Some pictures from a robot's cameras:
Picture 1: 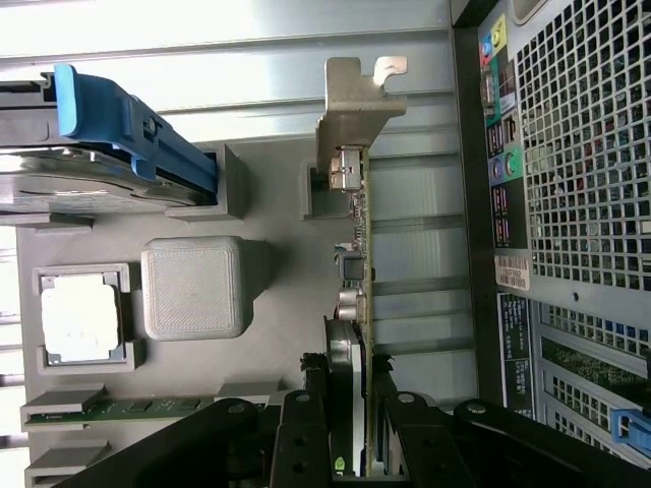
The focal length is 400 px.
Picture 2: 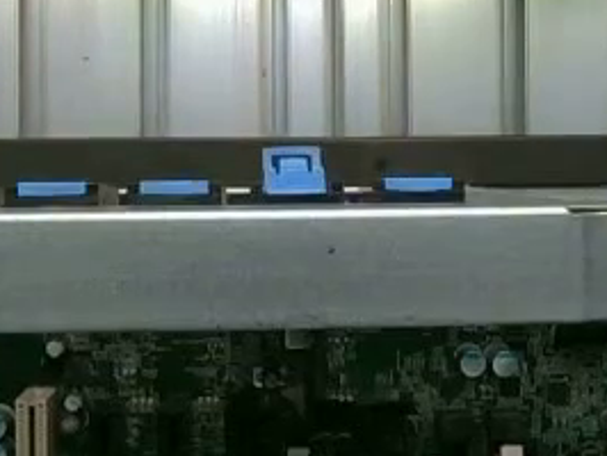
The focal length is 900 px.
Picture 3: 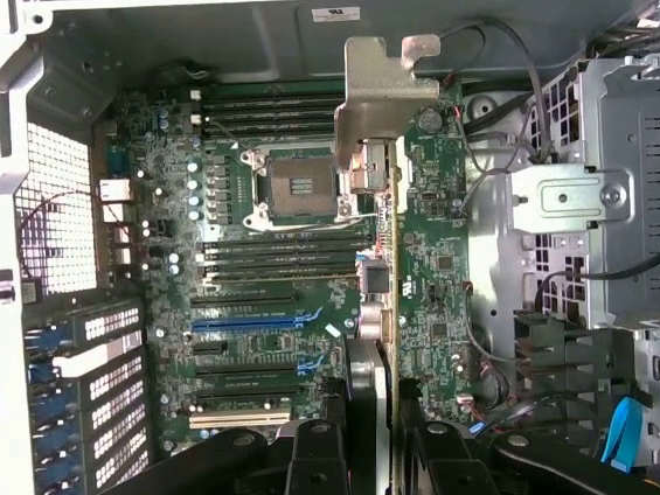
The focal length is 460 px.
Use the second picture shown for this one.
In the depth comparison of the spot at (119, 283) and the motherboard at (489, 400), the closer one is the spot at (119, 283).
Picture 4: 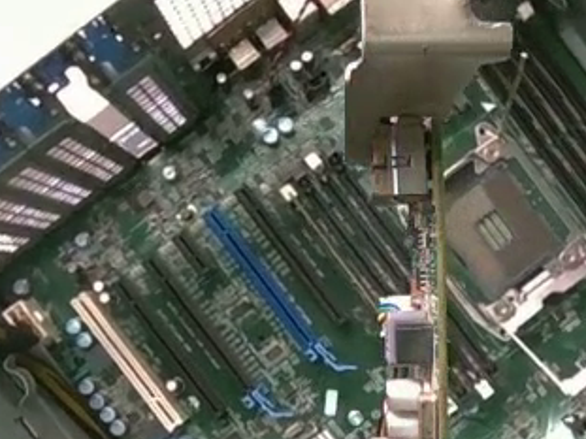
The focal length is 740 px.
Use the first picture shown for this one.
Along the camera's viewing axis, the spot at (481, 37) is twenty-three centimetres out.
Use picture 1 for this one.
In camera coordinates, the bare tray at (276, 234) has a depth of twenty-five centimetres.
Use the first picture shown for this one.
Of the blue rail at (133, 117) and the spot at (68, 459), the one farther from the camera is the spot at (68, 459).
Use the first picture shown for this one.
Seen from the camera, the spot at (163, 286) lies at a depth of eleven centimetres.
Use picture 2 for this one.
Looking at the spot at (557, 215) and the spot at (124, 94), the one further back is the spot at (124, 94).
